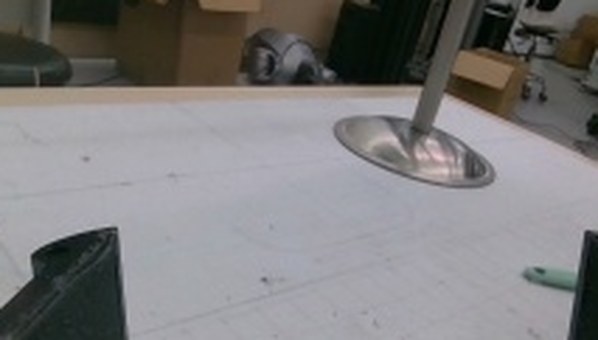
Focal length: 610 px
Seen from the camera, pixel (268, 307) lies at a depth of 286 millimetres.
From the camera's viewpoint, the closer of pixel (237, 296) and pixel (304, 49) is pixel (237, 296).
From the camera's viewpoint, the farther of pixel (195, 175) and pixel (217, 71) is pixel (217, 71).
